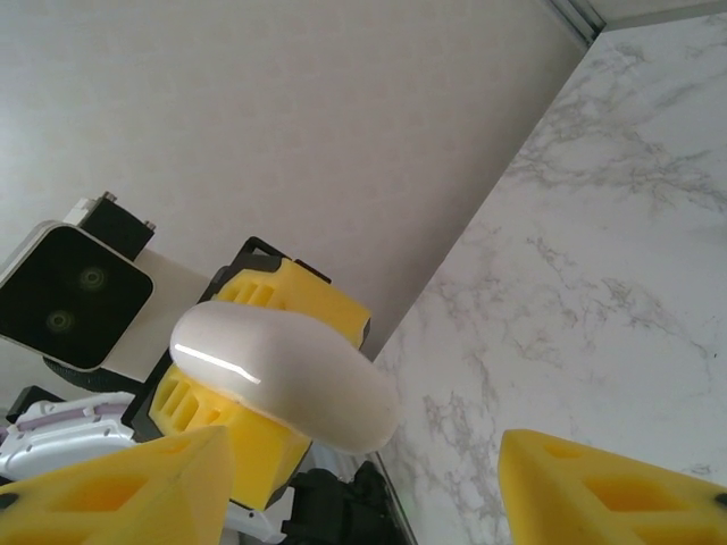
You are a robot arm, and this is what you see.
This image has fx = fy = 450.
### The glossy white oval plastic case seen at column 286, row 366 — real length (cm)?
About 5.7 cm, I think.

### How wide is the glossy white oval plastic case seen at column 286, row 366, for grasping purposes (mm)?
Maybe 21 mm.

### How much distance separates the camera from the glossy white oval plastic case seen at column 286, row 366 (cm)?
That's 8.6 cm.

